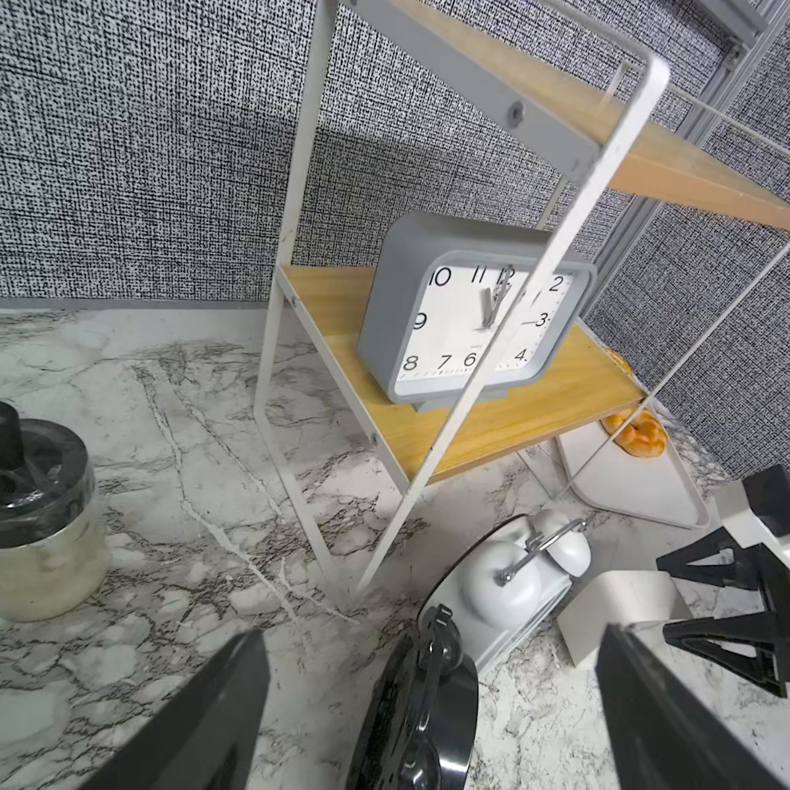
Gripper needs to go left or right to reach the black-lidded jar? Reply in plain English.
Left for the black-lidded jar.
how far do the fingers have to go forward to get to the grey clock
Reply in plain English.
17.2 cm more.
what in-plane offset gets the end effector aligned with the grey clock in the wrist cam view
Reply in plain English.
That's 1.4 cm to the right and 4.3 cm up.
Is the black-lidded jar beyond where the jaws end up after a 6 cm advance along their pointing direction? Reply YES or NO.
YES
